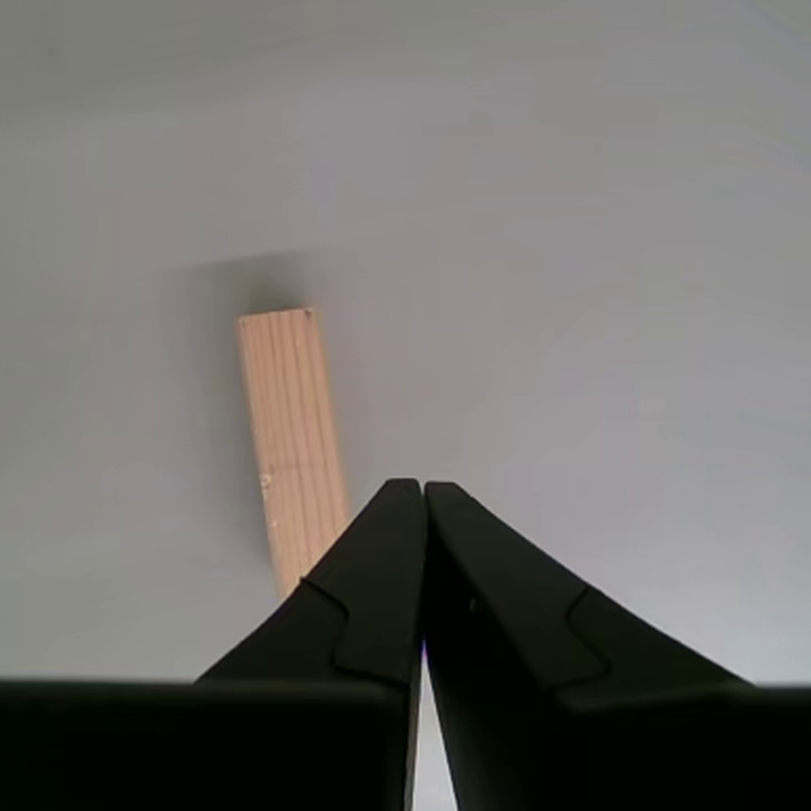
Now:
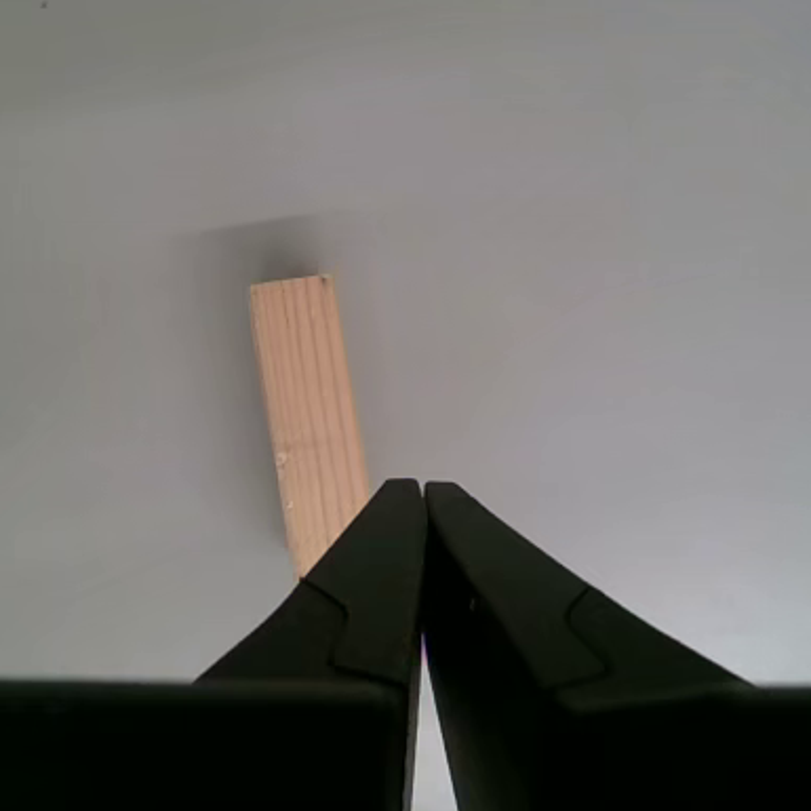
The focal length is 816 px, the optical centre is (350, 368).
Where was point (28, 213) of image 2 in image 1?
[31, 246]
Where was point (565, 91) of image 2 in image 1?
[536, 137]
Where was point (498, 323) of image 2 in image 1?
[472, 353]
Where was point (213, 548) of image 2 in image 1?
[201, 565]
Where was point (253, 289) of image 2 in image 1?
[241, 321]
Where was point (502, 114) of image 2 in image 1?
[477, 158]
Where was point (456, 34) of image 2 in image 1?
[434, 84]
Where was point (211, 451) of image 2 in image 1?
[200, 473]
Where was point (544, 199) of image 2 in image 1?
[516, 237]
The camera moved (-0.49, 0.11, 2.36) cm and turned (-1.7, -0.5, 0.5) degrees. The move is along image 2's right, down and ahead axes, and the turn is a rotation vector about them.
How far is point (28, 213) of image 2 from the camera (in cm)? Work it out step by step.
Match in image 1: (31, 246)
Lens distortion: small
With the camera's turn undone = (31, 246) rotated by (1.7, 0.5, -0.5) degrees = (37, 224)
Parallax in y = 224 - 213 = 11 px
Pixels from centre = 224 - 368 = -144 px
Depth = (focal length · move down - pixels from centre · move ahead) / parallax = (816 · 0.11 - (-144) · 2.36) / 11 = (89.76 - (-339.84)) / 11 = 429.6 / 11 = 39.1 cm
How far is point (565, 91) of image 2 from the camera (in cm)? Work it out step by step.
Match in image 1: (536, 137)
Lens distortion: small
With the camera's turn undone = (536, 137) rotated by (1.7, 0.5, -0.5) degrees = (543, 108)
Parallax in x = 543 - 565 = -22 px
Pixels from centre = 543 - 350 = 193 px
Depth = (focal length · move right - pixels from centre · move ahead) / parallax = (816 · (-0.49) - 193 · 2.36) / (-22) = (-399.84 - 455.48) / (-22) = -855.32 / (-22) = 38.9 cm
